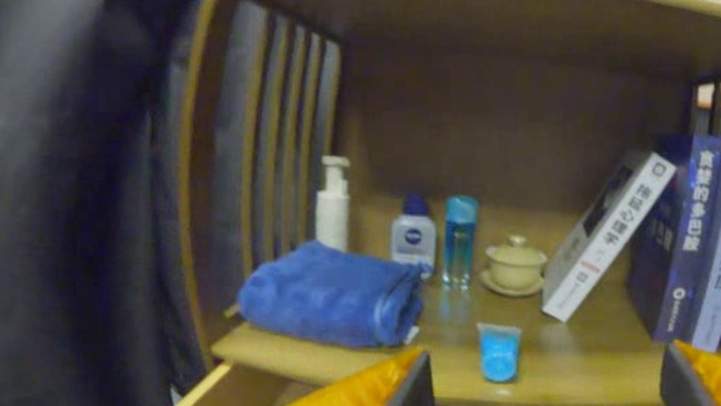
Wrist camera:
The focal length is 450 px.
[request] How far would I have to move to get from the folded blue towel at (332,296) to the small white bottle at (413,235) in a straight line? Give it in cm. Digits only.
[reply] 20.5
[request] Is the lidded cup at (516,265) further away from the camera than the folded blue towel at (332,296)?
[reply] Yep.
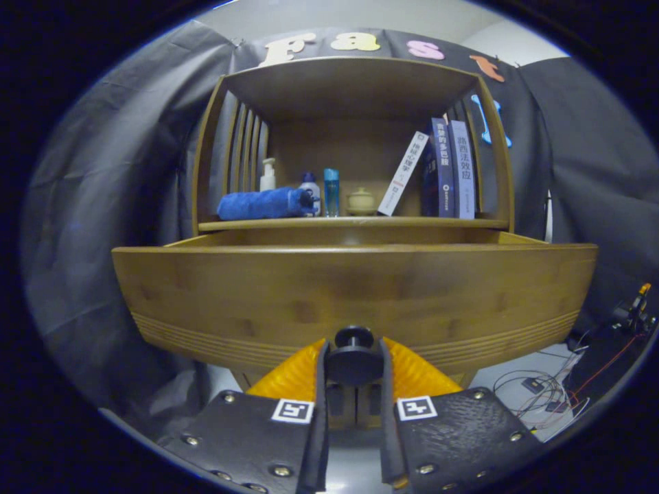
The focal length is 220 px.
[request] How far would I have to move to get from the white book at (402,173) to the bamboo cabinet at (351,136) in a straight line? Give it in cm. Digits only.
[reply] 27.4
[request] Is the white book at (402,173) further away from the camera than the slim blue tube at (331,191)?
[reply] Nope.
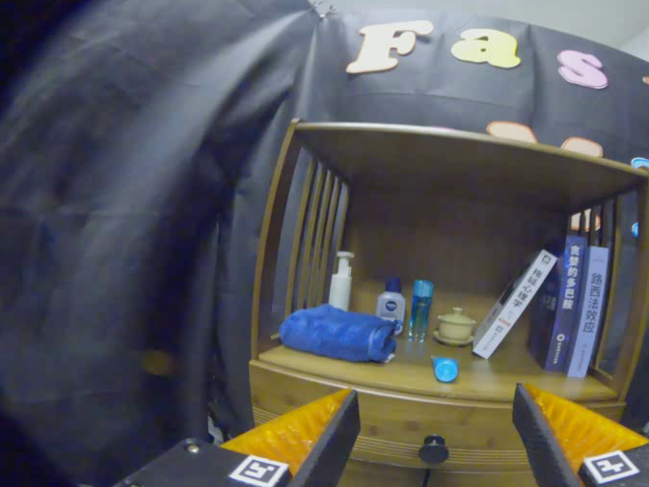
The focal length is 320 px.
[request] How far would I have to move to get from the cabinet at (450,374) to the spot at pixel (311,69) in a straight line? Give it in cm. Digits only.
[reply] 108.6
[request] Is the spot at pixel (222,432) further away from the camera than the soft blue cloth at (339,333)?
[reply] Yep.
